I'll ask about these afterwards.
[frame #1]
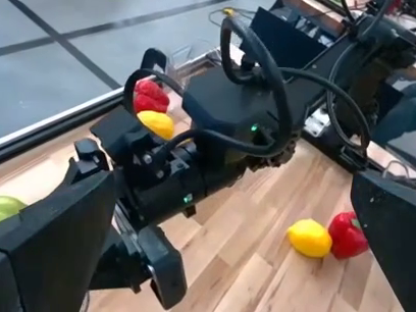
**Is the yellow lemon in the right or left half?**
right

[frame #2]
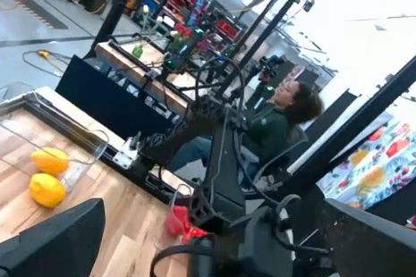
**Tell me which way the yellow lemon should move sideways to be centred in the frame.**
right

